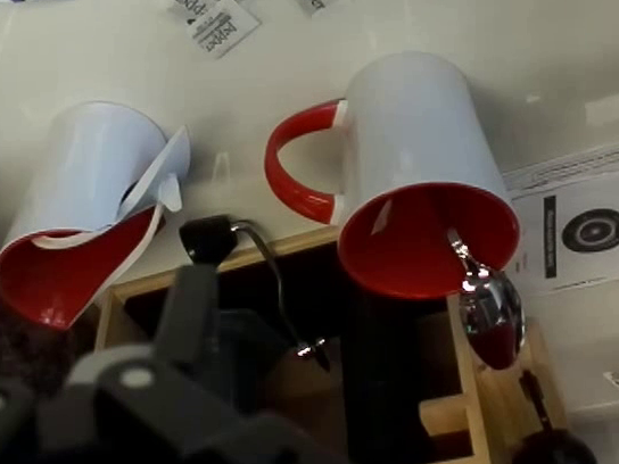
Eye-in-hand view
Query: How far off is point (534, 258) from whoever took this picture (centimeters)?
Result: The depth is 59.2 cm.
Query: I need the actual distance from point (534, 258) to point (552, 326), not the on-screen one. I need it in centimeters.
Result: ~8.0 cm
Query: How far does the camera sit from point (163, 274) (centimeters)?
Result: Around 60.2 cm.
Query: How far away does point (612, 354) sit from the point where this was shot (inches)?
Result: About 26.1 in.
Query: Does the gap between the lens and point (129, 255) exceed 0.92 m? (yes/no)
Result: No.
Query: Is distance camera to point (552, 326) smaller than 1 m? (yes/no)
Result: Yes.
